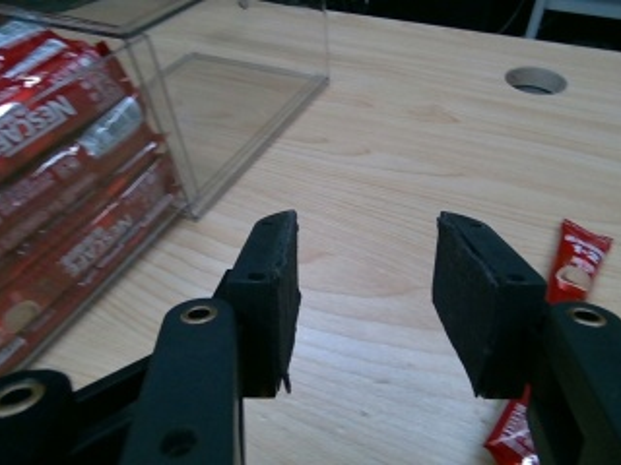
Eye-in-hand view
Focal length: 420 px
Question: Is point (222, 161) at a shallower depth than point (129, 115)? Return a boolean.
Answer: false

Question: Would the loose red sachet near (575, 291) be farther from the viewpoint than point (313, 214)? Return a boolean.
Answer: false

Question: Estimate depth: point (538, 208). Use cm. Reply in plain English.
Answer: Point (538, 208) has a depth from the camera of 24.5 centimeters.

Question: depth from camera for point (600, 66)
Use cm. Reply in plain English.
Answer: Point (600, 66) lies at roughly 36.1 centimeters from the camera.

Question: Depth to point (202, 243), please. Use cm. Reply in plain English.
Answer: The z-distance from the camera to point (202, 243) is 24.3 centimeters.

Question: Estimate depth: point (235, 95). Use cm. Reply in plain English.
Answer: Point (235, 95) has a depth from the camera of 25.3 centimeters.

